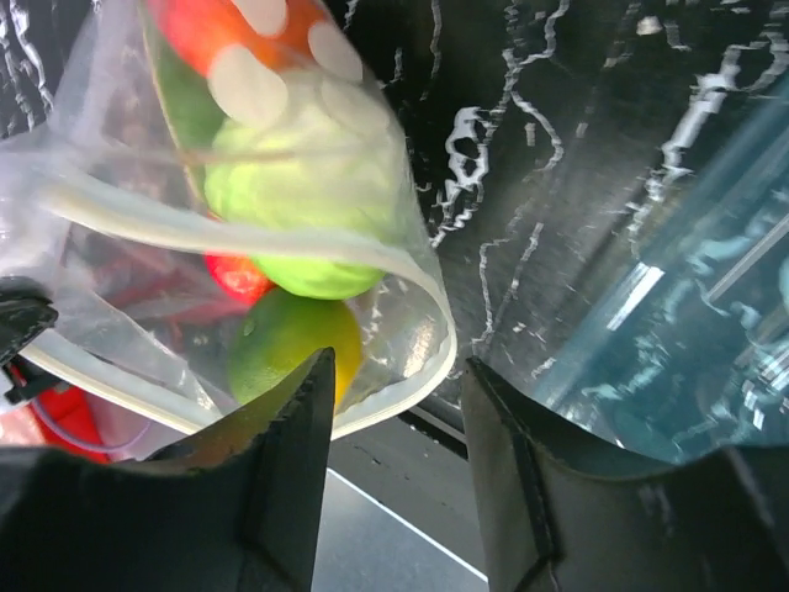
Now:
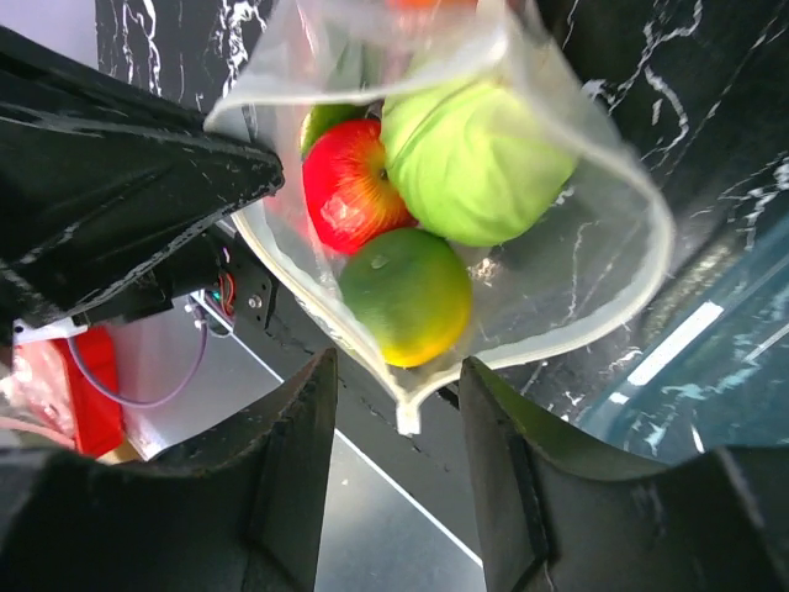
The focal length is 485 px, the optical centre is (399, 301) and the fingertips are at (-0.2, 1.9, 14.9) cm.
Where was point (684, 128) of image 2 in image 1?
[557, 148]
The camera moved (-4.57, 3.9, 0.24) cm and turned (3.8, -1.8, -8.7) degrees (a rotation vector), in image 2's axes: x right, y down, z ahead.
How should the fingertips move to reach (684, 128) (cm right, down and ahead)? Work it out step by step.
In image 1: (557, 148)
Lens distortion: small
With the camera's turn undone = (557, 148) rotated by (-3.8, 1.8, 8.7) degrees = (590, 207)
Shift in x = 590 − 684 = -94 px
Pixels from centre = 590 − 399 = 191 px
Depth = (focal length × move right − pixels from centre × move ahead) / shift = (485 × (-4.57) − 191 × 0.24) / (-94) = (-2216.45 − 45.84) / (-94) = -2262.29 / (-94) = 24.1 cm
Right of the camera ≈ 14.4 cm
Down from the camera ≈ -8.7 cm
Offset = (right, down, depth) − fingertips = (14.4, -8.7, 24.1) − (-0.2, 1.9, 14.9) = (14.6, -10.6, 9.2) cm
Between the fingers? no
